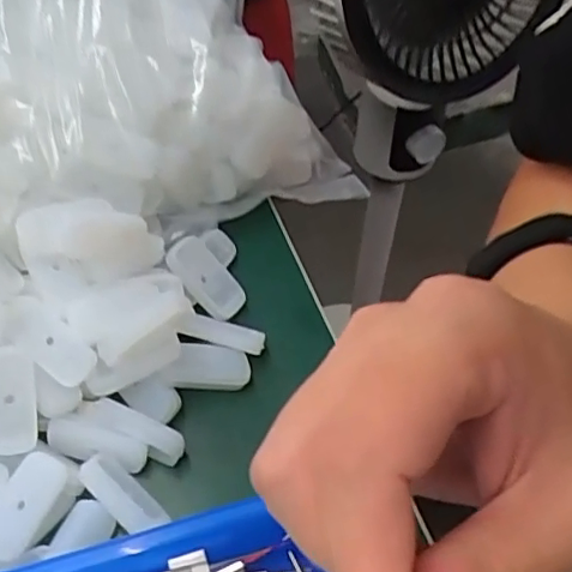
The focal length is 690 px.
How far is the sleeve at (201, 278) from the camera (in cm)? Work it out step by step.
Edges: (176, 243), (236, 314)
Physical span ~ 4.5 cm
Apparent span = sqrt((236 - 176)**2 + (314 - 243)**2) = 93 px
Depth = focal length * physical span / apparent span = 690 * 4.5 / 93 = 33.4 cm
